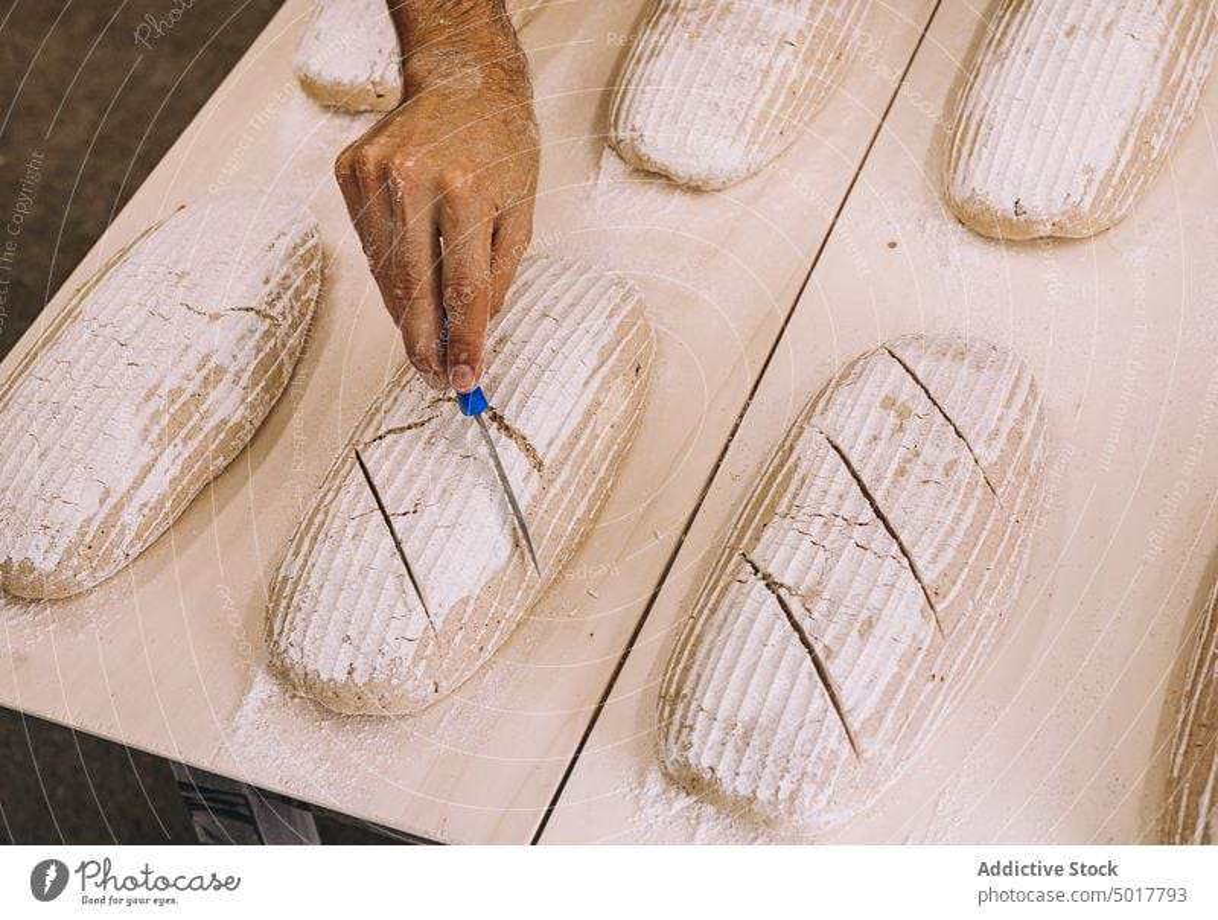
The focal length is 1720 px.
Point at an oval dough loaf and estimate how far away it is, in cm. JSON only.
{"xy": [856, 584], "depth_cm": 83.3}
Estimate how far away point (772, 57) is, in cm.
98.5
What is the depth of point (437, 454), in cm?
88.5
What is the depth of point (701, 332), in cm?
97.0
